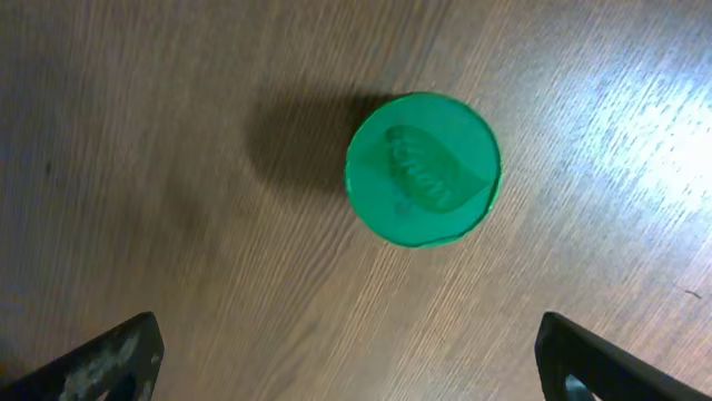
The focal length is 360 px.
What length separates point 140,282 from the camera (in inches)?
10.52

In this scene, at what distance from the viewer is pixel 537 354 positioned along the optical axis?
8.9 centimetres

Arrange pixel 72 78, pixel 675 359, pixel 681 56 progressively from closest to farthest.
pixel 681 56, pixel 72 78, pixel 675 359

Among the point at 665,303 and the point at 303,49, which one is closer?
the point at 303,49

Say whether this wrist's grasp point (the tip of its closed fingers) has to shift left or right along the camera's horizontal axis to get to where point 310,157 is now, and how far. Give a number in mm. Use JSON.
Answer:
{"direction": "left", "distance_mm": 27}

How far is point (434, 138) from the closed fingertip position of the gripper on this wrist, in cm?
8.6

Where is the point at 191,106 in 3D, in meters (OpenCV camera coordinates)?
(-0.104, -0.060, 0.232)

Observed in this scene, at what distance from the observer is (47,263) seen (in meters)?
0.268

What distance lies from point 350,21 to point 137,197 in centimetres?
18.6

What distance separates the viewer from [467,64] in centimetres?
21.6

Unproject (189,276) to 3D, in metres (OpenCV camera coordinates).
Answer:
(-0.120, 0.057, 0.264)

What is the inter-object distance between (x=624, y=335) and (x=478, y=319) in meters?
0.104

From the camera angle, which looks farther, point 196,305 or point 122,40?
point 196,305

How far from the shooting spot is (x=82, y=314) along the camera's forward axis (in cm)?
27.8

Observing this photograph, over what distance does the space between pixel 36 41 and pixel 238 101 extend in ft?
0.442

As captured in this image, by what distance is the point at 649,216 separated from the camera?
23.3 cm

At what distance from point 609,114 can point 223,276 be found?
277mm

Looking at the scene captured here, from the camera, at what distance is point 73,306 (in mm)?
277

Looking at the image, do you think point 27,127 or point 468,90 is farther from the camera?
point 27,127

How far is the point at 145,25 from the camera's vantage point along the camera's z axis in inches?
8.73

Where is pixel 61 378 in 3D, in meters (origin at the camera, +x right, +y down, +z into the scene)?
(-0.050, 0.031, 0.062)

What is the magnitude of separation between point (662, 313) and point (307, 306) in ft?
0.819

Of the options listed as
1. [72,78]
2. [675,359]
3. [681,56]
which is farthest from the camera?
[675,359]

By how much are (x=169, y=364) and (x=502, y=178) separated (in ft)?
0.942

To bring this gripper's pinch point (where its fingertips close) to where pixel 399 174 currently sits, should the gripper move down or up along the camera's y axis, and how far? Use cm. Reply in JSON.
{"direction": "up", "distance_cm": 4.5}

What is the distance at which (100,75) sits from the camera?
231mm

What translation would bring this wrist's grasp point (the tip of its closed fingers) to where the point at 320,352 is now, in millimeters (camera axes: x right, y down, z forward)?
(-24, 81, 179)
